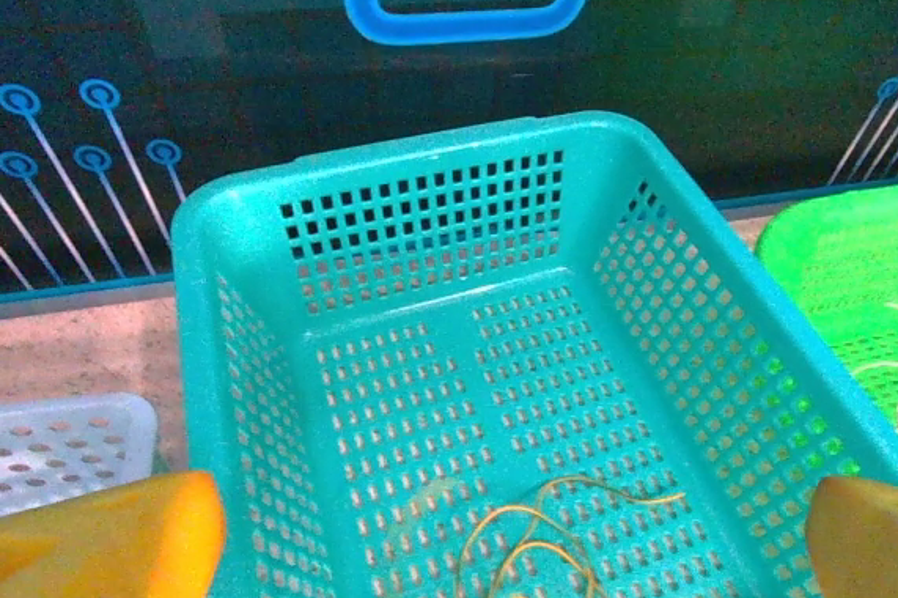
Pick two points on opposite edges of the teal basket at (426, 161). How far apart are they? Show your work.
Actual span ≈ 27.4 cm
Opposite edges: (184, 387), (857, 387)
Span in pixels = 857 - 184 = 673 px
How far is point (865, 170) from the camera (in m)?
0.528
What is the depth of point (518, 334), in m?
0.383
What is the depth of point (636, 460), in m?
0.337
